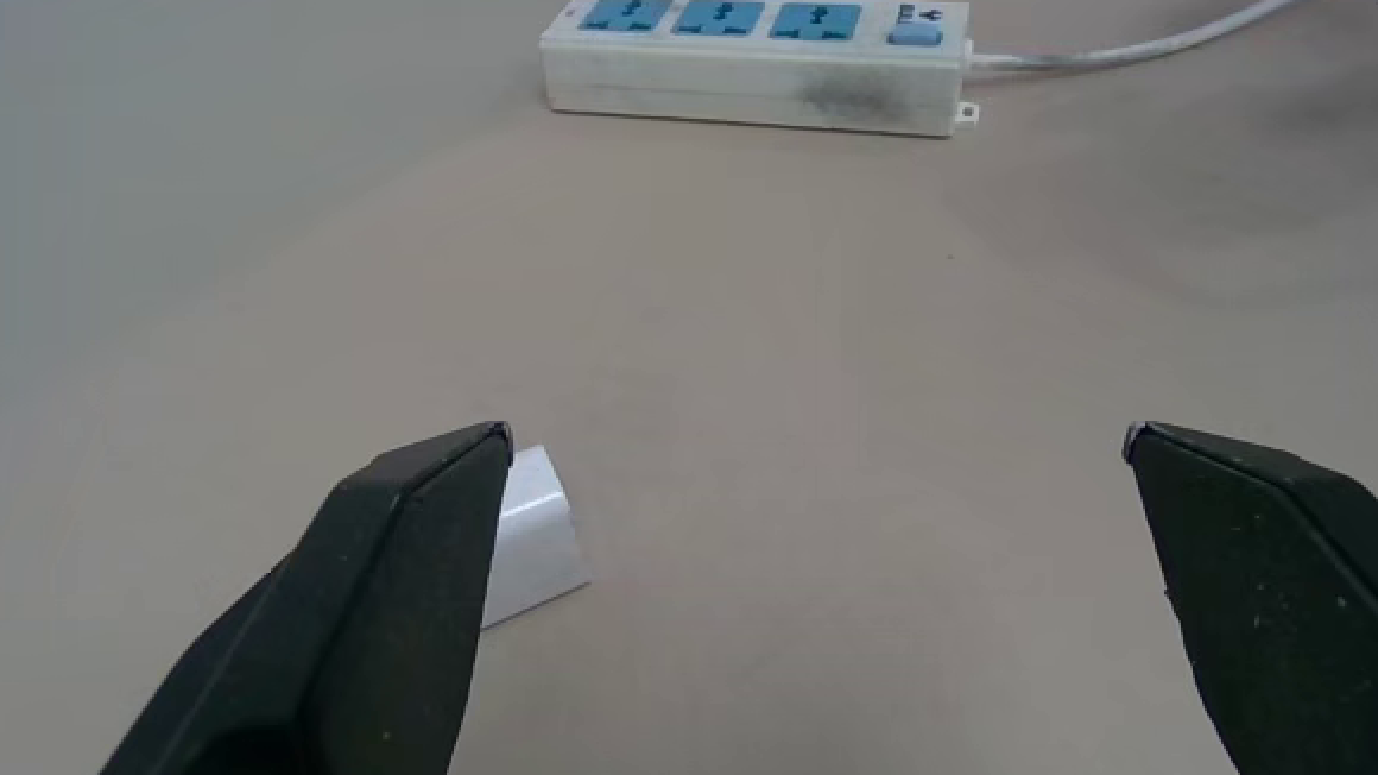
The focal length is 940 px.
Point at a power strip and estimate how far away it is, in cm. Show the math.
Pixel: (770, 60)
Endpoints: (542, 53), (962, 70)
Span in pixels = sqrt((962 - 542)^2 + (70 - 53)^2) = 420 px
True span ≈ 16.2 cm
Depth = focal length * true span / span in pixels = 940 * 16.2 / 420 = 36.3 cm
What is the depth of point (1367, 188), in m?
0.315
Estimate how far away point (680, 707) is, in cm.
20.4
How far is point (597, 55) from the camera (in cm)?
36.8
